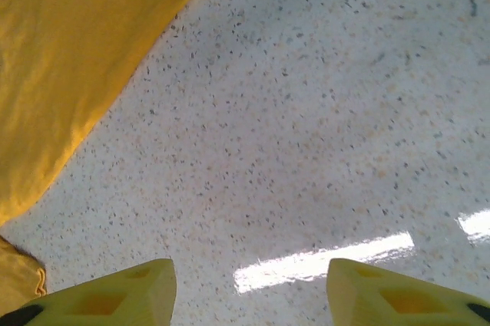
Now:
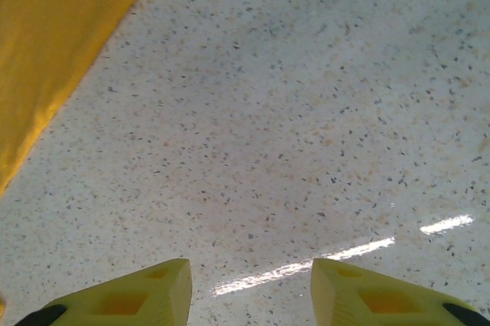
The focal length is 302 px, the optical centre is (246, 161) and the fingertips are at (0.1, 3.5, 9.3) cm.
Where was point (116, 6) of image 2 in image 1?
[153, 26]
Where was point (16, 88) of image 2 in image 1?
[52, 103]
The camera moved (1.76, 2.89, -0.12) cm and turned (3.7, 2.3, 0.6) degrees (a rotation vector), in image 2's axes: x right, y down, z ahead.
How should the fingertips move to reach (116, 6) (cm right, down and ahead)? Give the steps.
Same point in image 1: (153, 26)
Lens distortion: small
Corrected for the turn = (153, 26) rotated by (-3.7, -2.3, -0.6) degrees = (141, 48)
Parallax in y = 48 − 6 = 42 px
Pixels from centre = 48 − 161 = -113 px
Depth = (focal length × move down − pixels from centre × move ahead) ÷ parallax = (302 × 2.89 − (-113) × (-0.12)) ÷ 42 = (872.78 − 13.56) ÷ 42 = 859.22 ÷ 42 = 20.5 cm
Right of the camera ≈ -8.9 cm
Down from the camera ≈ -10.7 cm
From the fingertips = (right, down, depth) − fingertips = (-8.9, -10.7, 20.5) − (0.1, 3.5, 9.3) = (-9.0, -14.2, 11.2) cm
Would the fingertips close on that exact spot? no
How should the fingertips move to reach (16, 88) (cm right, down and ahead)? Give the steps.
Same point in image 1: (52, 103)
Lens distortion: small
Corrected for the turn = (52, 103) rotated by (-3.7, -2.3, -0.6) degrees = (36, 124)
Parallax in y = 124 − 88 = 36 px
Pixels from centre = 124 − 161 = -37 px
Depth = (focal length × move down − pixels from centre × move ahead) ÷ parallax = (302 × 2.89 − (-37) × (-0.12)) ÷ 36 = (872.78 − 4.44) ÷ 36 = 868.34 ÷ 36 = 24.1 cm
Right of the camera ≈ -18.6 cm
Down from the camera ≈ -6.0 cm
From the fingertips = (right, down, depth) − fingertips = (-18.6, -6.0, 24.1) − (0.1, 3.5, 9.3) = (-18.7, -9.5, 14.8) cm
Would the fingertips close on that exact spot? no
